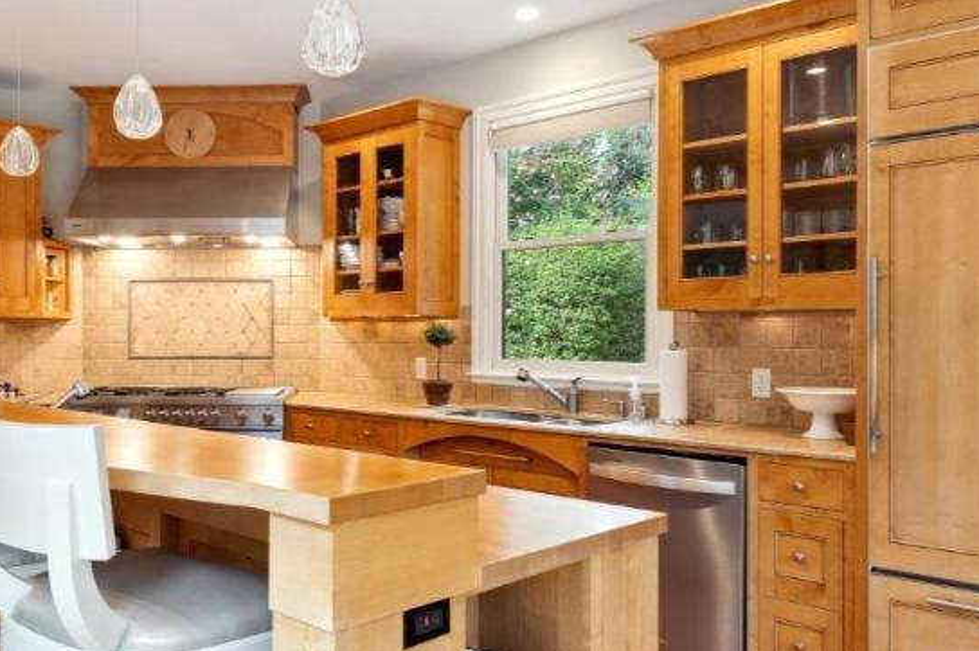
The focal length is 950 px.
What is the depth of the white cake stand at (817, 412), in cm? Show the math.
Edges: (775, 390), (856, 390)
Physical size ≈ 27.1 cm
Apparent size = 856 - 775 = 81 px
Depth = focal length × physical size / apparent size = 950 × 27.1 / 81 = 317.8 cm
